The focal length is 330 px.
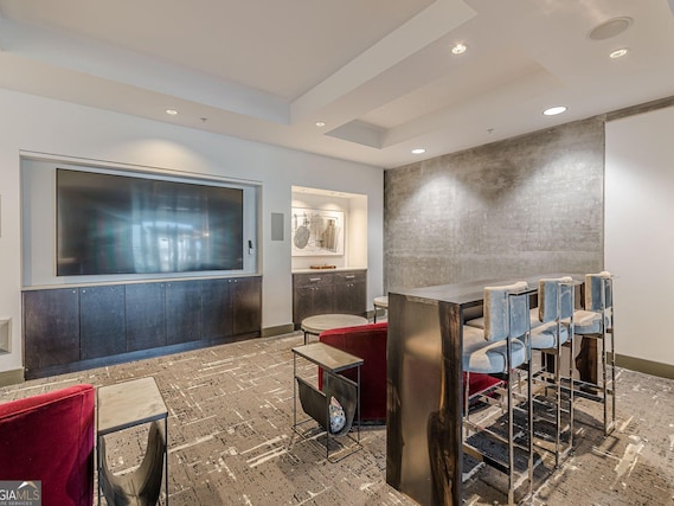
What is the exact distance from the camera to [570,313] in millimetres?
2281

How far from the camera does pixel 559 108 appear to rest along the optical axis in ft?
11.6

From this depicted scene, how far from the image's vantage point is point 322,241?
20.5 feet

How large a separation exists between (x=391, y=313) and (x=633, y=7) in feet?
7.93

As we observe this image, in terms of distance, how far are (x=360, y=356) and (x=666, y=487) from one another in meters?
1.91

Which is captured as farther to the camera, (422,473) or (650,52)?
(650,52)

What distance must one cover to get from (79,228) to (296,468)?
3.54 meters

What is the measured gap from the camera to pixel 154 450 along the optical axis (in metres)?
1.76

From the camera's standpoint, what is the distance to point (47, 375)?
141 inches

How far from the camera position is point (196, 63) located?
3.28 meters

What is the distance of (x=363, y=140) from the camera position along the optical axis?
4945 millimetres

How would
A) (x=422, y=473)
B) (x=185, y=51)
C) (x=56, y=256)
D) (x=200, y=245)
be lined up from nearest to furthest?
(x=422, y=473), (x=185, y=51), (x=56, y=256), (x=200, y=245)

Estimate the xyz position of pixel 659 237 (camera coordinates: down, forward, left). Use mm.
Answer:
(-158, 3343, -3315)

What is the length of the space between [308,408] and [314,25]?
2976 millimetres

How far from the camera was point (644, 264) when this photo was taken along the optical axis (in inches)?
135

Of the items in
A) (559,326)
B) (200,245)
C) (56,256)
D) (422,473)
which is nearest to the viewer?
(422,473)

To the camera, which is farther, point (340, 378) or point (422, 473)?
point (340, 378)

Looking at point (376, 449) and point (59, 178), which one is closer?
point (376, 449)

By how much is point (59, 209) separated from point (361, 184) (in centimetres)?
432

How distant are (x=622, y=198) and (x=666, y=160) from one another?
0.48 meters

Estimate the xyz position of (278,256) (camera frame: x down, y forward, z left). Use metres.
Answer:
(0.06, 5.16, 0.89)

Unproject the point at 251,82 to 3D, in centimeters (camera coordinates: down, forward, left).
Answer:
(-185, 363, 92)

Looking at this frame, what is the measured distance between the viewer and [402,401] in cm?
191
